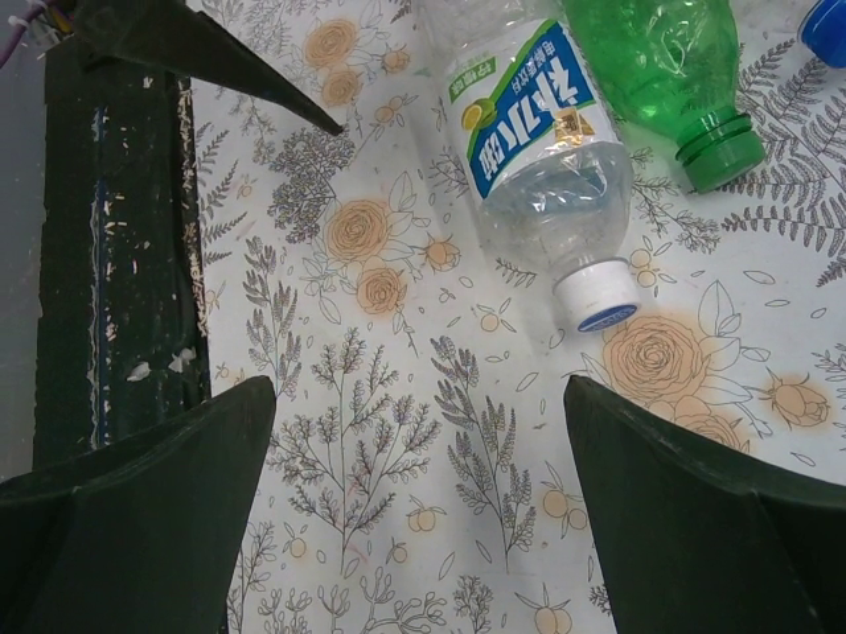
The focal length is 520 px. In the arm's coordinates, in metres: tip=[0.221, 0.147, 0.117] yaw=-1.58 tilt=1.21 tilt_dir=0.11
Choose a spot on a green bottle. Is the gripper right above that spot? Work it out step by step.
Green bottle: at (662, 56)
Going straight down, the gripper lands at: (488, 430)
Offset right in the image ≈ 0.094 m
Offset up in the image ≈ 0.165 m
Image right, in the arm's axes = (cos(yaw), sin(yaw)) = (cos(-1.58), sin(-1.58)) = (-0.009, -1.000)
Image up, in the arm's axes = (-sin(yaw), cos(yaw)) = (1.000, -0.009)
Move = offset right * image right + offset up * image up = 0.094 * (-0.009, -1.000) + 0.165 * (1.000, -0.009) = (0.164, -0.095) m
New position = tip + move = (0.221, 0.147) + (0.164, -0.095) = (0.385, 0.052) m
Length of the move = sqrt(0.164^2 + (-0.095)^2) = 0.190 m
Lined up (within 0.02 m)? 0.190 >= 0.02, so no
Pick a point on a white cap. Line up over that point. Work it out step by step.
White cap: at (600, 297)
Going straight down, the gripper lands at: (488, 430)
Offset right in the image ≈ 0.055 m
Offset up in the image ≈ 0.044 m
Image right, in the arm's axes = (cos(yaw), sin(yaw)) = (cos(-1.58), sin(-1.58)) = (-0.009, -1.000)
Image up, in the arm's axes = (-sin(yaw), cos(yaw)) = (1.000, -0.009)
Move = offset right * image right + offset up * image up = 0.055 * (-0.009, -1.000) + 0.044 * (1.000, -0.009) = (0.044, -0.055) m
New position = tip + move = (0.221, 0.147) + (0.044, -0.055) = (0.265, 0.092) m
Length of the move = sqrt(0.044^2 + (-0.055)^2) = 0.070 m
Lined up before the move (within 0.02 m)? 0.070 >= 0.02, so no
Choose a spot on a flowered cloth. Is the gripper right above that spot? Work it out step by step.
Flowered cloth: at (418, 507)
Going straight down, the gripper lands at: (488, 430)
Offset right in the image ≈ -0.036 m
Offset up in the image ≈ -0.035 m
Image right, in the arm's axes = (cos(yaw), sin(yaw)) = (cos(-1.58), sin(-1.58)) = (-0.009, -1.000)
Image up, in the arm's axes = (-sin(yaw), cos(yaw)) = (1.000, -0.009)
Move = offset right * image right + offset up * image up = -0.036 * (-0.009, -1.000) + (-0.035) * (1.000, -0.009) = (-0.035, 0.036) m
New position = tip + move = (0.221, 0.147) + (-0.035, 0.036) = (0.186, 0.183) m
Length of the move = sqrt((-0.035)^2 + 0.036^2) = 0.050 m
Lined up (within 0.02 m)? 0.050 >= 0.02, so no
